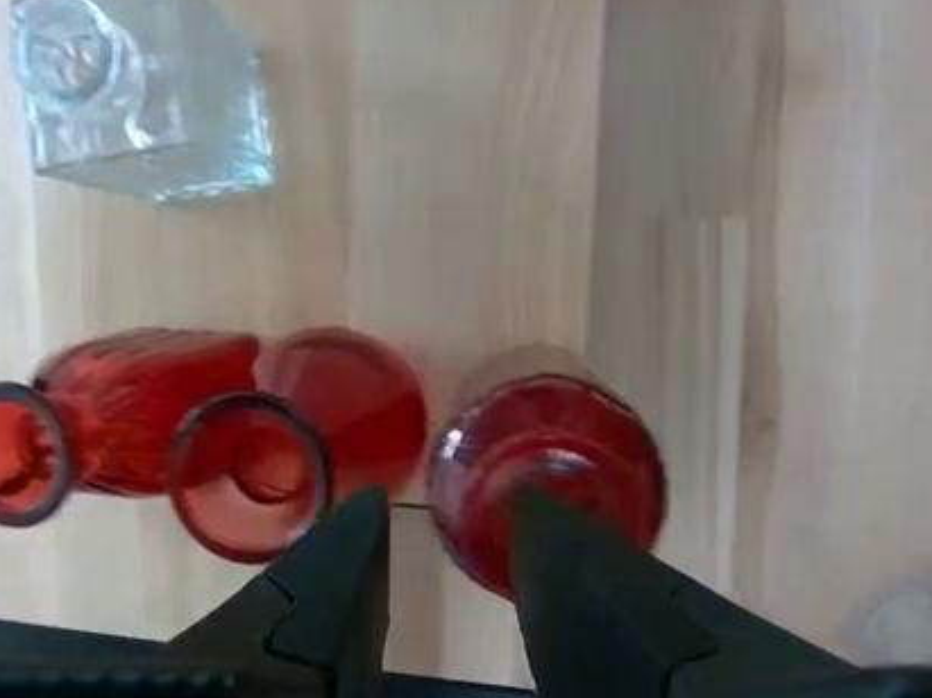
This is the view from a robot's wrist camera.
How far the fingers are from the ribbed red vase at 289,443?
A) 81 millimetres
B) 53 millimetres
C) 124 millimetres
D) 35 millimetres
A)

